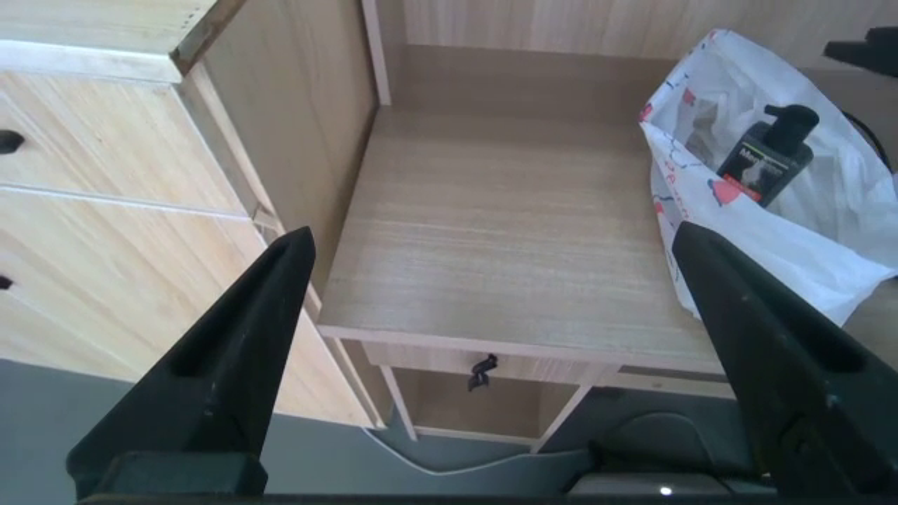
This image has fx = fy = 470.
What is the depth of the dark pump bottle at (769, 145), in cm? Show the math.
True size ≈ 6.0 cm
Opposite edges: (749, 129), (800, 169)
Size in the image = sqrt((800 - 749)^2 + (169 - 129)^2) = 65 px
Distance = focal length * true size / size in the image = 470 * 6.0 / 65 = 43.4 cm
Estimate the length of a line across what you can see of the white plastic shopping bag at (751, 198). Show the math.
True size ≈ 27.2 cm
Opposite edges: (654, 95), (855, 308)
Size in the image = sqrt((855 - 654)^2 + (308 - 95)^2) = 293 px
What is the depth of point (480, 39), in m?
0.69
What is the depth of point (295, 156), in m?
0.43
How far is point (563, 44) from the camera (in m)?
0.69
